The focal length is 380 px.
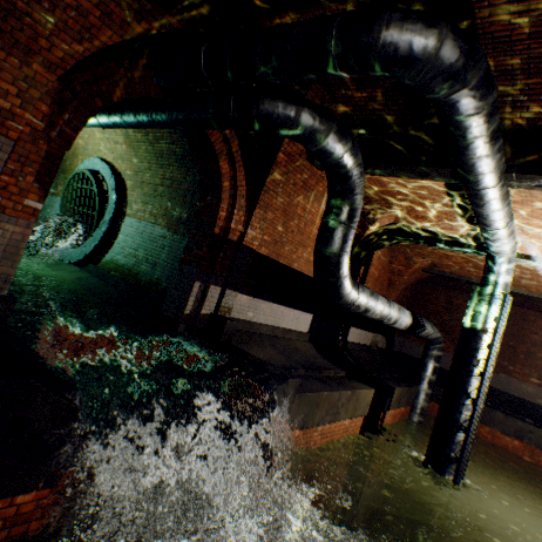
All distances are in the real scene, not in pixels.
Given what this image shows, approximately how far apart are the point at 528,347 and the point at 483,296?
33.6ft

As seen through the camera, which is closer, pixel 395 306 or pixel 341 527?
pixel 395 306

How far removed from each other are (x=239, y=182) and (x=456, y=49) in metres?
4.74

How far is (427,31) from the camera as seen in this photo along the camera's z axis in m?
3.35

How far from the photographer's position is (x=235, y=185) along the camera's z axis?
7.53m

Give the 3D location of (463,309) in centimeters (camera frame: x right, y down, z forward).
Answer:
(933, 173, 1900)

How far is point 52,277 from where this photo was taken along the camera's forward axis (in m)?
9.79

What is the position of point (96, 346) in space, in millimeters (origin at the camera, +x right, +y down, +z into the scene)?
(-2831, 1190, 6065)

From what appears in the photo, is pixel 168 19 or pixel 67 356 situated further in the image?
pixel 67 356

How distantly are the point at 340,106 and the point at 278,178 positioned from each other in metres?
2.20

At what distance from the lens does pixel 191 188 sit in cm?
896

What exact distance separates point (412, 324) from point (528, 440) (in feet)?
28.5

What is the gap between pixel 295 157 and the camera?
7352 mm

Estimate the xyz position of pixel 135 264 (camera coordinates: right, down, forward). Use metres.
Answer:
(-3.61, -0.22, 9.80)

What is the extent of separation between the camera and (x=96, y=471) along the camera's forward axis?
151 inches

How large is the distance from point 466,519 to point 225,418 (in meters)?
14.8

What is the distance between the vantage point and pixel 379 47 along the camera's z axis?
346 centimetres

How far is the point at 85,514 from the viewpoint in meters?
3.97

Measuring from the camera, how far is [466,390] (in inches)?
373

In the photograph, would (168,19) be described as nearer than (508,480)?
Yes

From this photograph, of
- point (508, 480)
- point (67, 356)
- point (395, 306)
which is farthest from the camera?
point (508, 480)

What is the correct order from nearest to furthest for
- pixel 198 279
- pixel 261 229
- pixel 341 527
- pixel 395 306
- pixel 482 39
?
1. pixel 482 39
2. pixel 198 279
3. pixel 261 229
4. pixel 395 306
5. pixel 341 527

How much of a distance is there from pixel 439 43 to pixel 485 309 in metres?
7.69
